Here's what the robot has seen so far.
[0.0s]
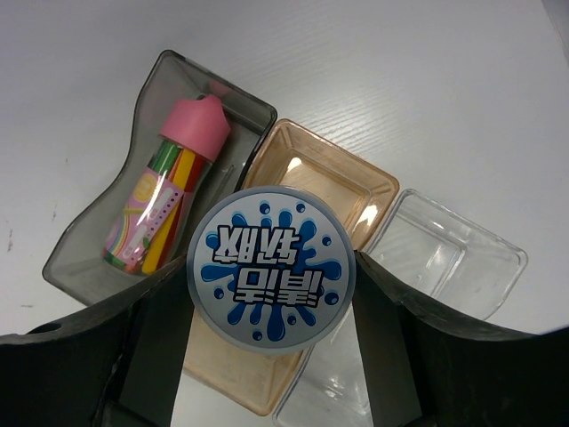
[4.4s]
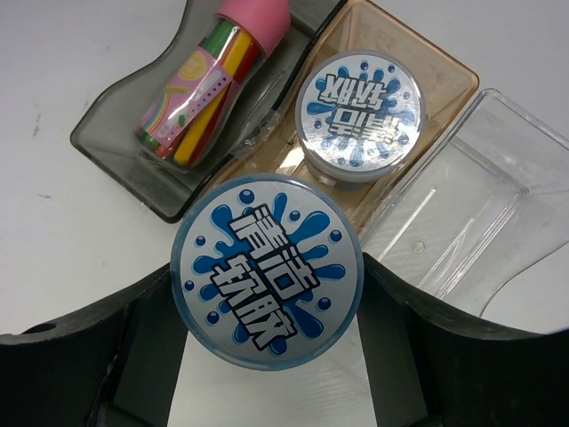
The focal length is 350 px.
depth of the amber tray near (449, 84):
17.5 centimetres
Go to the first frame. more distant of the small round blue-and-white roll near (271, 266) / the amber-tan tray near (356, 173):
the amber-tan tray
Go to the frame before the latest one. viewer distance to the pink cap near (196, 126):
22.6 centimetres
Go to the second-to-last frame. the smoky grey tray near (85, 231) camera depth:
22.1 centimetres
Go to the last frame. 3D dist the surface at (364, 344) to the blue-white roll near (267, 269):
3.7 centimetres
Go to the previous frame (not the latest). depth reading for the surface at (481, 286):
21.9 centimetres
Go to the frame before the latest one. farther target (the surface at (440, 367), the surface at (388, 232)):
the surface at (388, 232)
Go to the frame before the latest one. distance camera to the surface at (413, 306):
8.8 centimetres
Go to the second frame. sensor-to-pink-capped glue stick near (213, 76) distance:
20.8 centimetres
